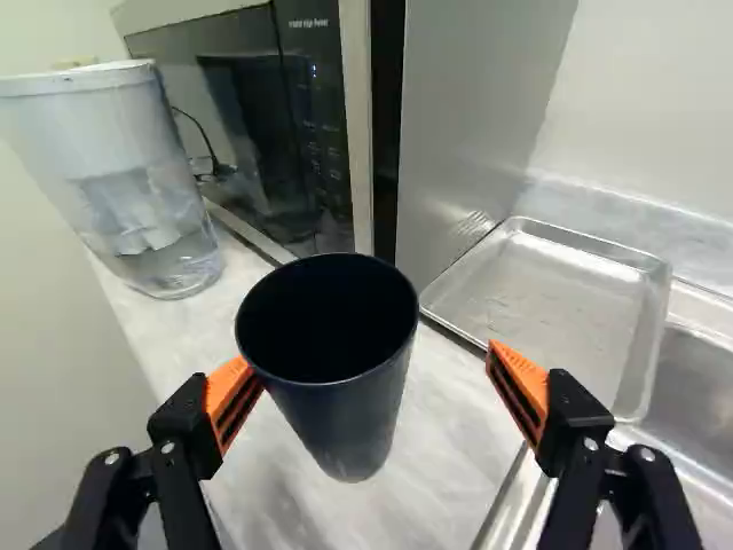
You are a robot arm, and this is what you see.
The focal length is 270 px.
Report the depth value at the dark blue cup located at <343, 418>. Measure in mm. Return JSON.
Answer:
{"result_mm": 121}
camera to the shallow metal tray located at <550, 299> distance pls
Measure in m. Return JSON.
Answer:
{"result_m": 0.366}
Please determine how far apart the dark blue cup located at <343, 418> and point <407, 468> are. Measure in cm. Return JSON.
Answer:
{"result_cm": 13.9}
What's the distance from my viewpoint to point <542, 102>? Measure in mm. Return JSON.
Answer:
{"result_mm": 369}
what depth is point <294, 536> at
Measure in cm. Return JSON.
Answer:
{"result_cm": 18.9}
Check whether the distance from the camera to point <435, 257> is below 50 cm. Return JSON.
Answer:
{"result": true}
